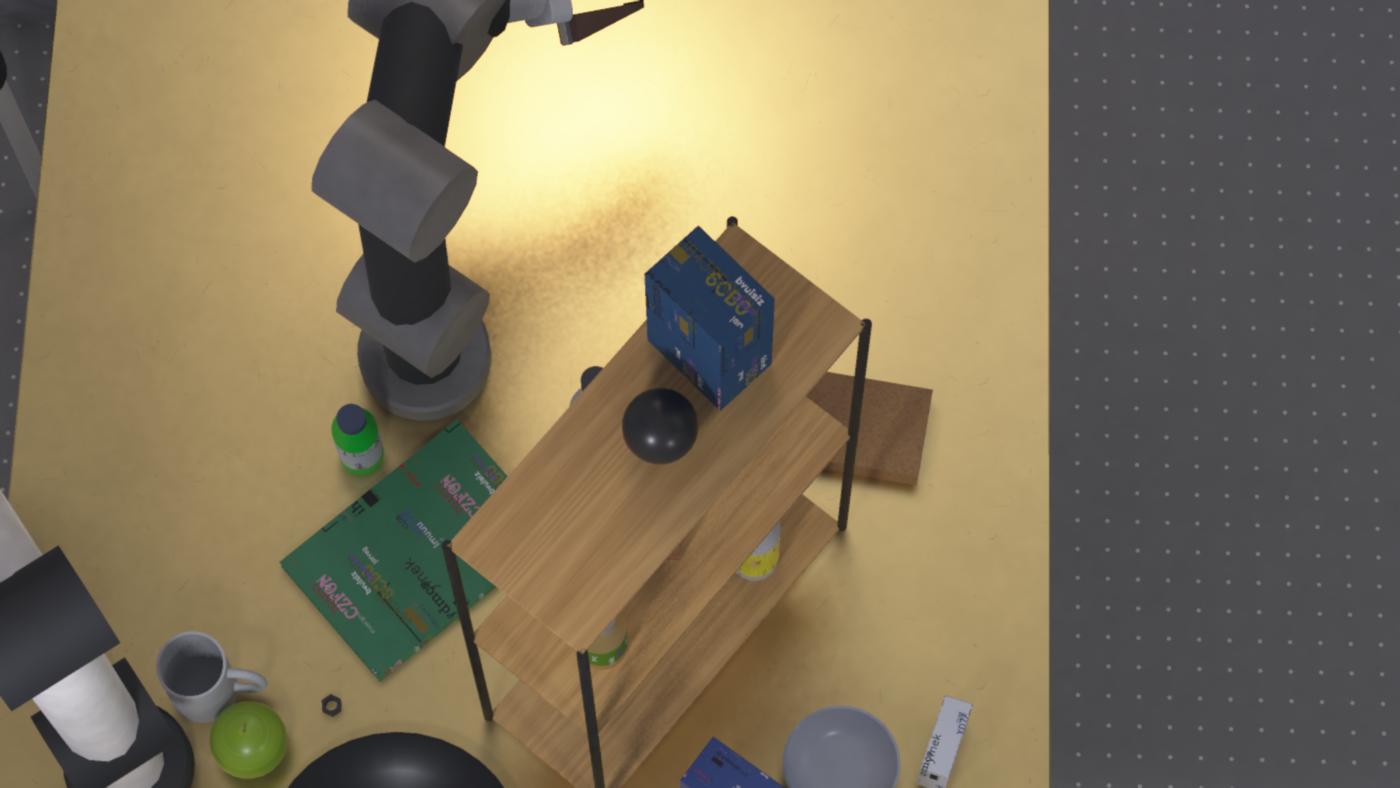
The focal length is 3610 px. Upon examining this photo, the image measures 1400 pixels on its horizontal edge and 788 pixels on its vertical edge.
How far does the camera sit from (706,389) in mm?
3151

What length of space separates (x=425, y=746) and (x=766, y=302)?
86.4 centimetres

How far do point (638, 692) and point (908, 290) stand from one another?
529 mm

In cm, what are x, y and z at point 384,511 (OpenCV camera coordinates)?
(-33.0, 12.3, 377.7)

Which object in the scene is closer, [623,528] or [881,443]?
[623,528]

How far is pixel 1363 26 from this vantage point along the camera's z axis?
193.40 inches

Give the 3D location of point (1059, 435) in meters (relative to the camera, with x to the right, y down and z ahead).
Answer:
(0.470, 0.054, 4.725)

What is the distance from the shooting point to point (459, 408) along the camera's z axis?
3.818 metres

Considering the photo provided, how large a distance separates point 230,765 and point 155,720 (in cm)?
16.7

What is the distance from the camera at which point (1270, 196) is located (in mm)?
4832

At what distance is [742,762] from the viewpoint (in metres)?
3.504

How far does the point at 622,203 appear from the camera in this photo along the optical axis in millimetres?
3904

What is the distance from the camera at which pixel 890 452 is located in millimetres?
3780

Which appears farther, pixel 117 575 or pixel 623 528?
pixel 117 575

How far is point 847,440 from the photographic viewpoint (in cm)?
348.9

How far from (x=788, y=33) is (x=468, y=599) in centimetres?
73.2

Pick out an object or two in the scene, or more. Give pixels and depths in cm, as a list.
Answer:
- nut (336, 709): 371.3 cm
- mug (201, 676): 373.1 cm

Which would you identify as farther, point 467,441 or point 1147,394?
point 1147,394
